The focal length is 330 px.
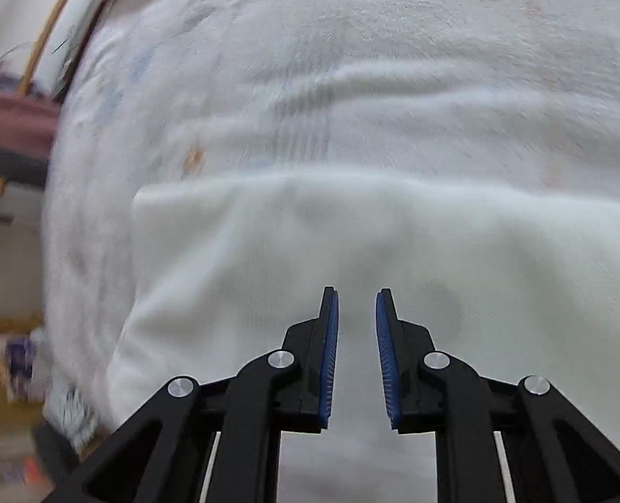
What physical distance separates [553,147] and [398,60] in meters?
0.149

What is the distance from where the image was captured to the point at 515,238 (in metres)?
0.197

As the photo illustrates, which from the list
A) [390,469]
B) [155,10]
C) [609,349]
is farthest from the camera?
[155,10]

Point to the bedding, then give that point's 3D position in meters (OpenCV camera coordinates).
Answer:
[405,31], at (0.080, -0.195, 0.232)

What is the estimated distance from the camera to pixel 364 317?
0.237 m

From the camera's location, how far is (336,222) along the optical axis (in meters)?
0.246

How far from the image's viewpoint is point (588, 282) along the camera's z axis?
172 millimetres

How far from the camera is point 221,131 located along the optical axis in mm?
328

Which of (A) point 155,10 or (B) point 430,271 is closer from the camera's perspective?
(B) point 430,271

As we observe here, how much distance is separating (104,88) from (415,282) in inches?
25.59

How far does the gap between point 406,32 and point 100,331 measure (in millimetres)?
619

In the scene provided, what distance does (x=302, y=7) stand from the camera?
0.282 m

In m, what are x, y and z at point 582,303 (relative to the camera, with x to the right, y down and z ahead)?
(0.194, 0.045, 0.174)

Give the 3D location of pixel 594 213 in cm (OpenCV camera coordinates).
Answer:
(20.4, -2.2, 16.9)

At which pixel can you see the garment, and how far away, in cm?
[438,252], 21.9 cm

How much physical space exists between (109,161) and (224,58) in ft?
0.912

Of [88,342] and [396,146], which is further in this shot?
[88,342]

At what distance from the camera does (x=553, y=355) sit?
18.1 centimetres

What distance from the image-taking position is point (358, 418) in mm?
240
